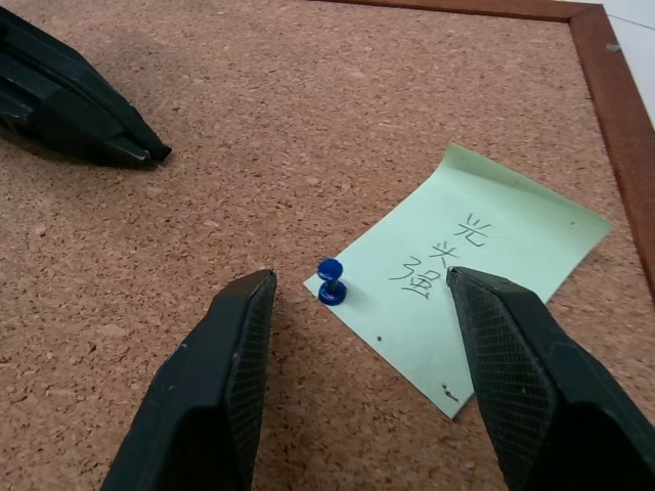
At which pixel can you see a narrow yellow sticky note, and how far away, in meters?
not in frame
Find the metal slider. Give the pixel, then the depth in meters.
metal slider not visible
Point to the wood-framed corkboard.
(256,133)
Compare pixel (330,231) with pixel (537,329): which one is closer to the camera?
pixel (537,329)
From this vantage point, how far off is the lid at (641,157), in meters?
not found
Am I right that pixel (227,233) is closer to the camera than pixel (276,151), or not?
yes
